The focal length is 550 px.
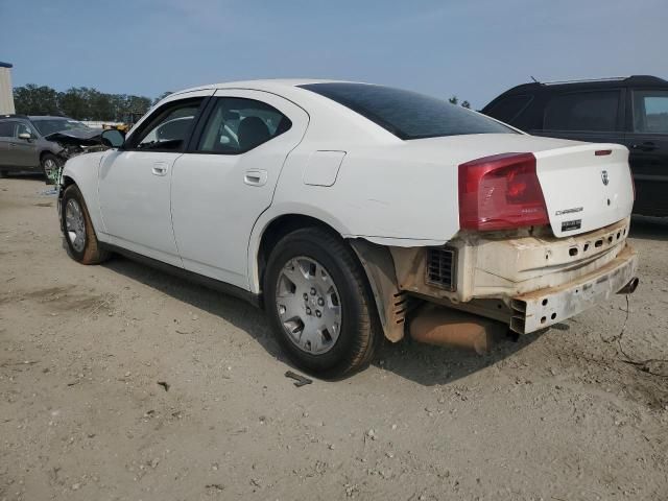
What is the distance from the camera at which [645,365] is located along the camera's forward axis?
122 inches

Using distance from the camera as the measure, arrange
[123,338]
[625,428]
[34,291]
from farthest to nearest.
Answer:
[34,291] > [123,338] > [625,428]

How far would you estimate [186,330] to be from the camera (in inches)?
147

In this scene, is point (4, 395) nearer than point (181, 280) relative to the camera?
Yes

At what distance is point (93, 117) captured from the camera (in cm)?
7350

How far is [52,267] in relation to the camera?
5.25m

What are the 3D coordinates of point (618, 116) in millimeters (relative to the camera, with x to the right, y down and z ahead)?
(3300, -1556, 6355)

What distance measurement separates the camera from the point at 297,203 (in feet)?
9.30

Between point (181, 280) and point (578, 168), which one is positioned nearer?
point (578, 168)

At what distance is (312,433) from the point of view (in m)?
2.55

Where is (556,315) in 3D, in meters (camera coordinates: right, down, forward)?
(0.99, 0.29, 2.44)

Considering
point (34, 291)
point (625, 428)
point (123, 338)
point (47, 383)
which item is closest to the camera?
point (625, 428)

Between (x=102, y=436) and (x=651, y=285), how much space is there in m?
4.25

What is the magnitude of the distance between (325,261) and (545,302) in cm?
106

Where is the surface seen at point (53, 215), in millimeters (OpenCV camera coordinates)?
(-4269, -533, 8344)

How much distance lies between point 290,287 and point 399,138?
3.39ft

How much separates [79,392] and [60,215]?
10.2ft

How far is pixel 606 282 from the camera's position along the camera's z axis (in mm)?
2744

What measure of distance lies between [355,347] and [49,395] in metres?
1.64

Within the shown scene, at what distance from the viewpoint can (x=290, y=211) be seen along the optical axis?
114 inches

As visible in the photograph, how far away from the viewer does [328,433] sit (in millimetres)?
2553

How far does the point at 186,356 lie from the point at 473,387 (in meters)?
1.70
